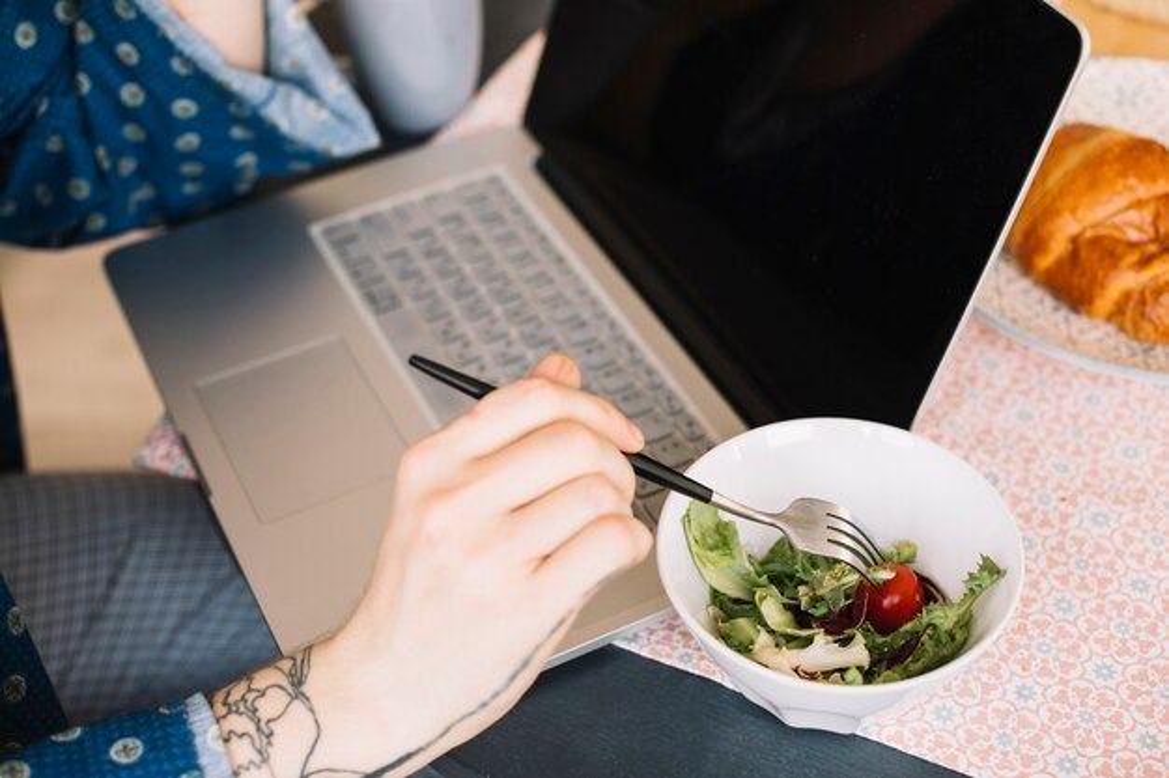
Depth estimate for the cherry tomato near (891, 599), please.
The camera is 25.0 in from the cherry tomato near (891, 599).
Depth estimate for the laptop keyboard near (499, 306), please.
The camera is 32.6 in from the laptop keyboard near (499, 306).
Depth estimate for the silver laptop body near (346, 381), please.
The camera is 31.2 in from the silver laptop body near (346, 381).
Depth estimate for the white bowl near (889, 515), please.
The camera is 26.1 in from the white bowl near (889, 515).
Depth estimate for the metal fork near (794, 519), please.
The camera is 25.5 in from the metal fork near (794, 519).
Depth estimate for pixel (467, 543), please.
The camera is 22.8 in from pixel (467, 543).
